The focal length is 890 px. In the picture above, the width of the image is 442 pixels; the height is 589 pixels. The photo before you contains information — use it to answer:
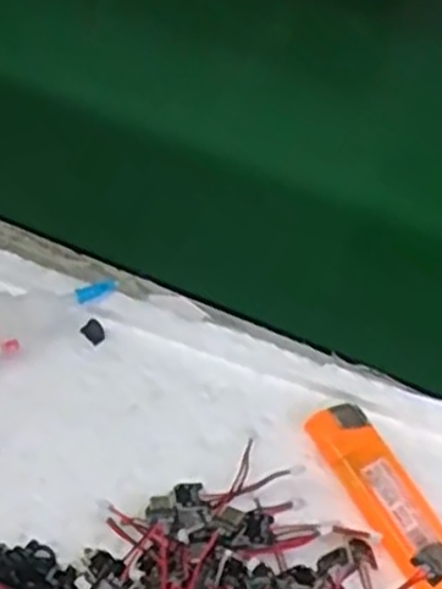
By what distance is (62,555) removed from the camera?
325mm

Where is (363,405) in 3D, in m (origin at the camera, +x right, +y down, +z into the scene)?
(0.057, 0.045, 0.363)

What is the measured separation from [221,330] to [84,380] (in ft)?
0.200

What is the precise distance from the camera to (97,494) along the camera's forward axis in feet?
1.111

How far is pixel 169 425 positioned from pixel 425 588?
11.5cm

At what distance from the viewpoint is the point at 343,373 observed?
36.9cm

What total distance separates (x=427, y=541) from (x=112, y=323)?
15.3 centimetres

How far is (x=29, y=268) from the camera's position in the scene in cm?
37.9

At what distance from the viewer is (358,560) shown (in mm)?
330

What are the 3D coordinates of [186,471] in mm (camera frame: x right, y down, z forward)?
(-14, 70, 346)

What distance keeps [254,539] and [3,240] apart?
0.188 meters

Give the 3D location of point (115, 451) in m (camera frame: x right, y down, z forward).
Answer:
(-0.042, 0.063, 0.348)

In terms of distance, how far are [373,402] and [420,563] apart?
2.64 inches

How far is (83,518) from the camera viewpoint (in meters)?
0.332

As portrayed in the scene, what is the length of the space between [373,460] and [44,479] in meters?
0.128

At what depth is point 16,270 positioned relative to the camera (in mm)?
378

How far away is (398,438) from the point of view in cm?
35.7

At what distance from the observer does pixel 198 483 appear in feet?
1.130
